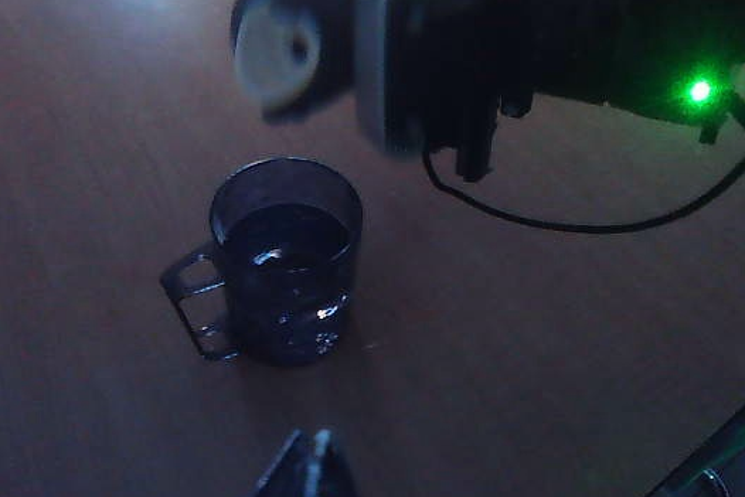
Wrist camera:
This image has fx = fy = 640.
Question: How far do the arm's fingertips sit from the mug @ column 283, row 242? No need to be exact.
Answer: Around 15 cm

